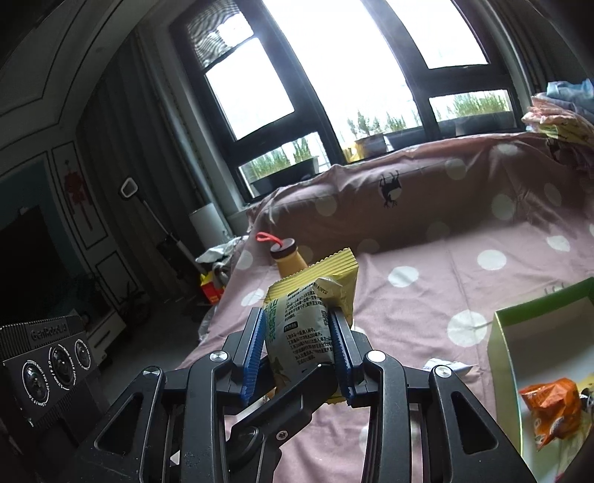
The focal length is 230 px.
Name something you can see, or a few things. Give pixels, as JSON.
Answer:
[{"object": "green open box", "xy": [535, 357]}]

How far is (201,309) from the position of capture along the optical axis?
1.487m

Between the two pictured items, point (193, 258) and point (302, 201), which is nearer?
point (302, 201)

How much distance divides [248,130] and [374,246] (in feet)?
3.726

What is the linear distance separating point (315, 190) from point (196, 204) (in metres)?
0.932

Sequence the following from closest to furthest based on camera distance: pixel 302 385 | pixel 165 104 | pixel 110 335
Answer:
1. pixel 302 385
2. pixel 165 104
3. pixel 110 335

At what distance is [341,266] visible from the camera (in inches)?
4.84

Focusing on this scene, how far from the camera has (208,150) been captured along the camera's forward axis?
1.253 meters

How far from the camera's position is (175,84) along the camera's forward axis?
1047mm

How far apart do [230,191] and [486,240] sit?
53.44 inches

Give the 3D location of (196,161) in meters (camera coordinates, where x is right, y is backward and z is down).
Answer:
(-0.605, -1.233, -0.570)

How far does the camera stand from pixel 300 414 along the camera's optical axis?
0.235 ft

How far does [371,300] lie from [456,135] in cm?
118.4

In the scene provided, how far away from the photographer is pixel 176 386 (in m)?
0.062

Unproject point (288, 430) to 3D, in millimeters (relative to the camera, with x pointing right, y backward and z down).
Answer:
(-3, -69, 67)

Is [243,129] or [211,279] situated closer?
[211,279]

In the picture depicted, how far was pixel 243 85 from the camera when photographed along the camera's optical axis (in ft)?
3.647

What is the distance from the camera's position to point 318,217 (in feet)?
2.197
